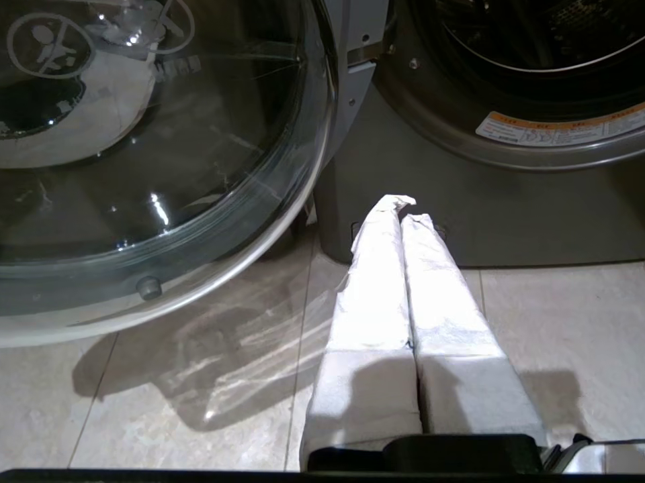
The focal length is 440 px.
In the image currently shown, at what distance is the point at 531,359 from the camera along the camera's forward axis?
2.341 ft

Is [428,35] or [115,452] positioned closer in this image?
[428,35]

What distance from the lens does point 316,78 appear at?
395mm

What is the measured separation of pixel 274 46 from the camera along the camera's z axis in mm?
377

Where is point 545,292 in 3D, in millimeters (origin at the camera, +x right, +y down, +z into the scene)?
(419, 97, 784)

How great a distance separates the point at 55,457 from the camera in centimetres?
69.7

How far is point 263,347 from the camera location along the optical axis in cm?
77.0

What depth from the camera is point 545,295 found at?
0.780m

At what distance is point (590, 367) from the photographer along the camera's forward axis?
0.696 meters

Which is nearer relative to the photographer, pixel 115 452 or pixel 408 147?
pixel 408 147

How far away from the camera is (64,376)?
774 millimetres

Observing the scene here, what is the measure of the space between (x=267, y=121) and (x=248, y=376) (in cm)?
47.8

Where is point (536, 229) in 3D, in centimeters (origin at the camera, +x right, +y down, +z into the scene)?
(36.0, -2.1, 70.5)

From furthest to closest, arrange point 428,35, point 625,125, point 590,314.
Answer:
point 590,314
point 625,125
point 428,35

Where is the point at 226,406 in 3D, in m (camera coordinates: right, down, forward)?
(-0.156, 0.270, 0.717)

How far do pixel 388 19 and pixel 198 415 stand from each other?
636 mm

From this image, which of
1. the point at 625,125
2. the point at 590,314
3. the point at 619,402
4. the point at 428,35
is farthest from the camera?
the point at 590,314

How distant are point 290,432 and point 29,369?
474 mm

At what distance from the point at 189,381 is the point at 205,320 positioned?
0.113m

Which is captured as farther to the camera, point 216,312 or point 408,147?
point 216,312

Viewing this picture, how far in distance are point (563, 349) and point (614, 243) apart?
0.216 meters

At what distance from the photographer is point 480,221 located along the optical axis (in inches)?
27.32

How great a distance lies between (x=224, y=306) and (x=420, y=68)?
54.2cm
